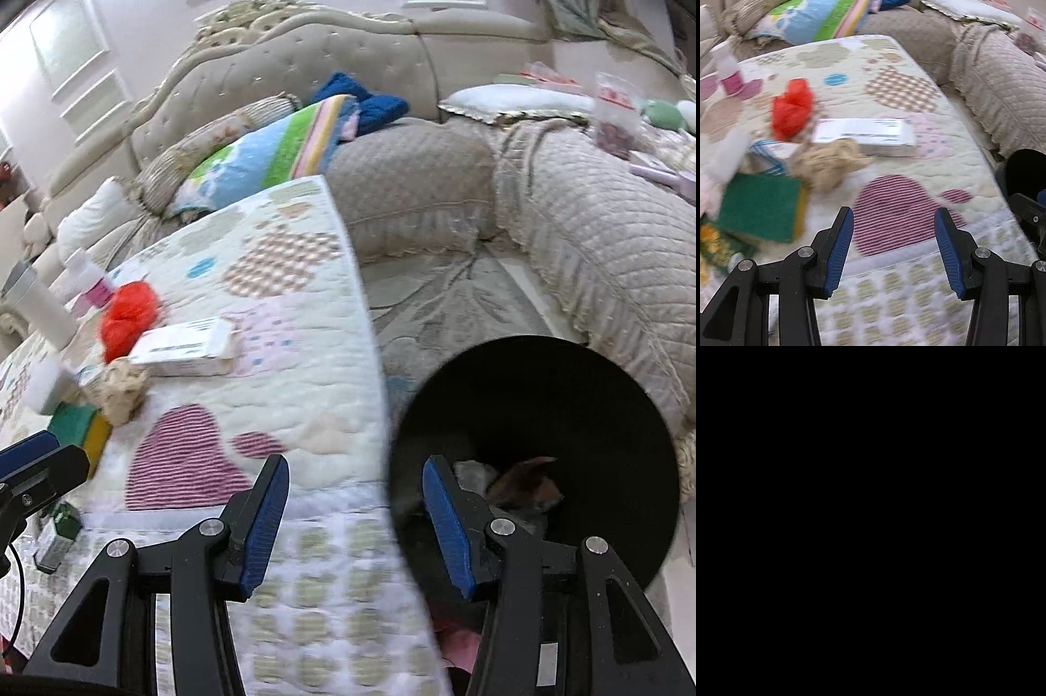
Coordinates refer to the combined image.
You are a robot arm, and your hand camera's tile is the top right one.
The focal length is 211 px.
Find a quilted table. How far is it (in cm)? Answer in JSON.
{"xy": [913, 170], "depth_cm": 24.9}
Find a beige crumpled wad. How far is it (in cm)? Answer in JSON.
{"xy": [824, 167], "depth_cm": 19.7}
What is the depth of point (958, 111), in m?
1.104
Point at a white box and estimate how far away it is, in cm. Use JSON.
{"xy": [865, 137], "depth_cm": 24.6}
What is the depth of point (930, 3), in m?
1.221
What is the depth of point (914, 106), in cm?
31.8
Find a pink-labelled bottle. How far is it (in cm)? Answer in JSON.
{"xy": [727, 71], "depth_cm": 26.7}
